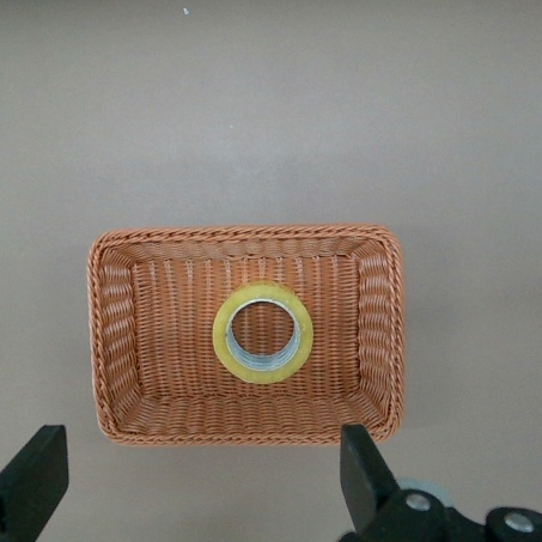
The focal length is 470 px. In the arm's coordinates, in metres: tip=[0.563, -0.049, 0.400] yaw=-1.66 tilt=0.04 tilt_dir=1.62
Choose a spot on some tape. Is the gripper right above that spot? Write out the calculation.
Tape: at (261, 333)
Where the gripper would land: (241, 280)
Gap right in the picture ~ 0.023 m
Gap up in the picture ~ -0.064 m
Picture right, in the arm's axes = (cos(yaw), sin(yaw)) = (cos(-1.66), sin(-1.66)) = (-0.089, -0.996)
Picture up, in the arm's axes = (-sin(yaw), cos(yaw)) = (0.996, -0.089)
Move = gap right * picture right + gap up * picture up = 0.023 * (-0.089, -0.996) + (-0.064) * (0.996, -0.089) = (-0.066, -0.017) m
New position = tip + move = (0.563, -0.049) + (-0.066, -0.017) = (0.497, -0.066) m
Distance to move = sqrt((-0.066)**2 + (-0.017)**2) = 0.068 m
Lined up (within 0.02 m)? 0.068 >= 0.02, so no
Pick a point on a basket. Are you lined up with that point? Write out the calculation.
Basket: at (243, 235)
Where the gripper would land: (241, 280)
Gap right in the picture ~ 0.005 m
Gap up in the picture ~ 0.057 m
Picture right, in the arm's axes = (cos(yaw), sin(yaw)) = (cos(-1.66), sin(-1.66)) = (-0.089, -0.996)
Picture up, in the arm's axes = (-sin(yaw), cos(yaw)) = (0.996, -0.089)
Move = gap right * picture right + gap up * picture up = 0.005 * (-0.089, -0.996) + 0.057 * (0.996, -0.089) = (0.056, -0.010) m
New position = tip + move = (0.563, -0.049) + (0.056, -0.010) = (0.619, -0.059) m
Distance to move = sqrt(0.056**2 + (-0.010)**2) = 0.057 m
Lined up (within 0.02 m)? 0.057 >= 0.02, so no
